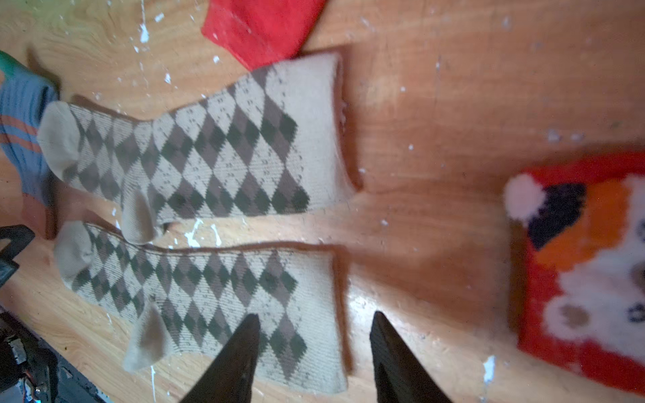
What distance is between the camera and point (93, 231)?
227 mm

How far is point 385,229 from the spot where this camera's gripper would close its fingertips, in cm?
5.3

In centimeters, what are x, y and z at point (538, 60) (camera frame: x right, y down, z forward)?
(8.5, -4.9, 8.6)

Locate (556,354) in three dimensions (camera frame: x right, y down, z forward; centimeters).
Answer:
(9.0, 5.5, 8.5)

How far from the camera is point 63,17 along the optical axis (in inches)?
9.32

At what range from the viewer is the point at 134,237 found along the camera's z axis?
18.7cm

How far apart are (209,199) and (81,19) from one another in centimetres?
23.5

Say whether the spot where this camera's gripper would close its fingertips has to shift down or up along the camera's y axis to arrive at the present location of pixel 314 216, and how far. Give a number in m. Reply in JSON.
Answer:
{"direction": "up", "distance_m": 0.040}

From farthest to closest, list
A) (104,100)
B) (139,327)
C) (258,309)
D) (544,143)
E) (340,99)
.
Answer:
(104,100) > (139,327) > (258,309) > (340,99) > (544,143)

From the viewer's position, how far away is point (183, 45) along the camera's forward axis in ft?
0.545

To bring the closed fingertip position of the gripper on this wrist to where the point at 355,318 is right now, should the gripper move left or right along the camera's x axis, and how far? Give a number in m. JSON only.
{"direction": "right", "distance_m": 0.021}

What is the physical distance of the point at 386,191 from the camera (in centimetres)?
11.3

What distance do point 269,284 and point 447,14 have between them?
0.528 feet

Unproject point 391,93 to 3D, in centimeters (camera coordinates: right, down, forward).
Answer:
(3.7, -4.7, 11.0)

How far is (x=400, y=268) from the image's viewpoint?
113 millimetres

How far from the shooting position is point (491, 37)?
0.302 ft

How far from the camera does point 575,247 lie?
8.0 cm

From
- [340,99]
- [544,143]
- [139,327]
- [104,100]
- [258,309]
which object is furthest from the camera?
[104,100]

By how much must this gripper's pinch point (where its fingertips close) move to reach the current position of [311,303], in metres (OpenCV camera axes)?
(-0.003, 0.008, 0.040)

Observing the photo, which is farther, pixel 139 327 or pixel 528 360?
pixel 139 327

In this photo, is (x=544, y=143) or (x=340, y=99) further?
(x=340, y=99)

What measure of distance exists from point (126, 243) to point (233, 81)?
0.174 metres

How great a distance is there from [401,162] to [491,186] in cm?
3.7

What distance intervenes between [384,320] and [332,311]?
0.156 feet

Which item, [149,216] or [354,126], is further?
[149,216]

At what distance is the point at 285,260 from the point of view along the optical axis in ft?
0.460

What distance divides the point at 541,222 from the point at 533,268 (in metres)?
0.017
